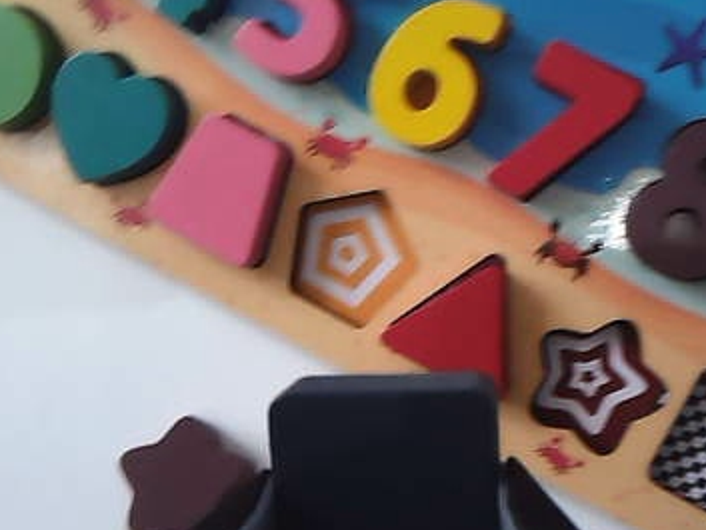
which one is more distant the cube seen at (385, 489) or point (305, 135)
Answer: Point (305, 135).
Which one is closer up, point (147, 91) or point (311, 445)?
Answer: Point (311, 445).
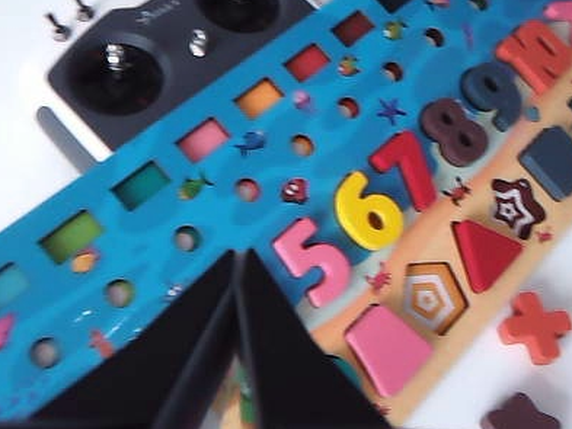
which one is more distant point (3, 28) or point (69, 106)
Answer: Point (3, 28).
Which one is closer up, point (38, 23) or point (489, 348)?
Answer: Point (489, 348).
